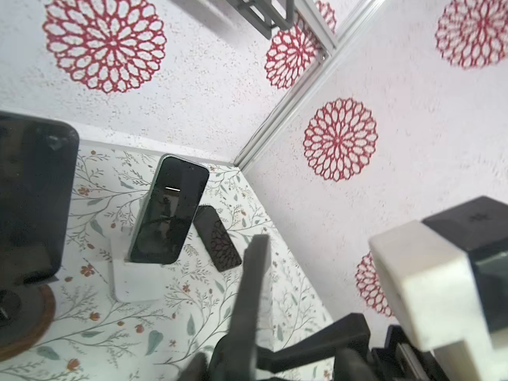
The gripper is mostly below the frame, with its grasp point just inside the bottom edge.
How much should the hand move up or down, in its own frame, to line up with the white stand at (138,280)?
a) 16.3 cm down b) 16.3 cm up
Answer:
a
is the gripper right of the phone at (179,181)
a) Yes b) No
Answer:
a
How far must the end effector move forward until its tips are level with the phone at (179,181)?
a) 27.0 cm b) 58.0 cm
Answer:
a
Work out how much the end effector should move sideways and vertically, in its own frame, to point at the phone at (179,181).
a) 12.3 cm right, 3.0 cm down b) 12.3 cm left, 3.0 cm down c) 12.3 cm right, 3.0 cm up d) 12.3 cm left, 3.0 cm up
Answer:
b
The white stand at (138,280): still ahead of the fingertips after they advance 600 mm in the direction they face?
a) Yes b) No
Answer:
b
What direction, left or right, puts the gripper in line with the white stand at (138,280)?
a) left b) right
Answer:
a
